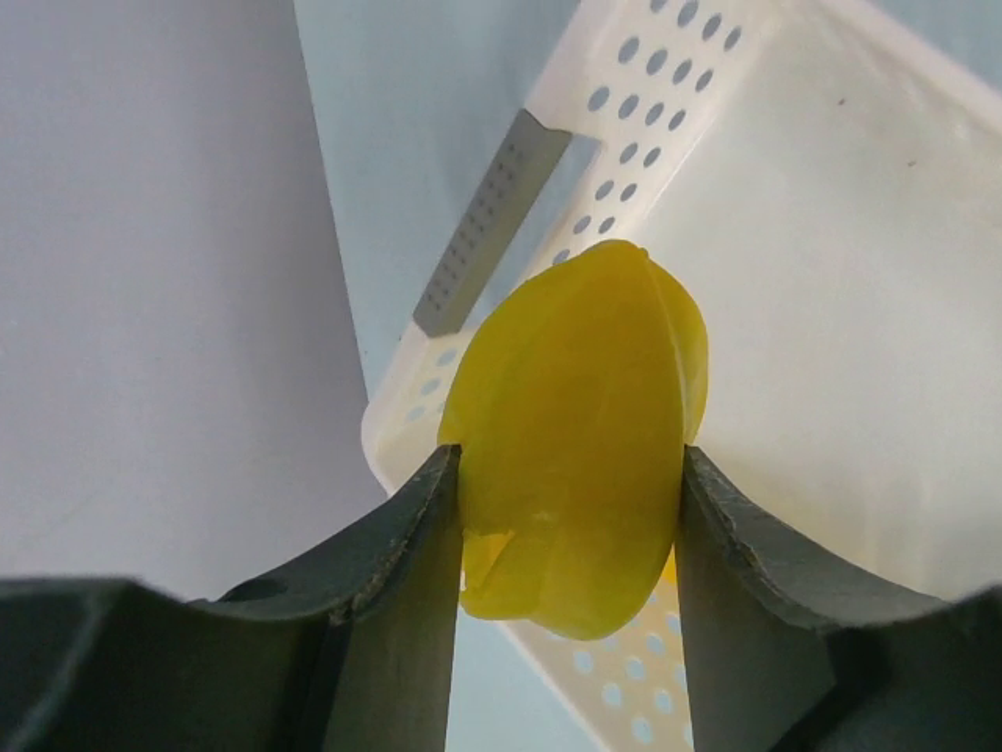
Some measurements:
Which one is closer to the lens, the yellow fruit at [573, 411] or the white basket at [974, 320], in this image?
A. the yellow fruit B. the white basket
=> A.
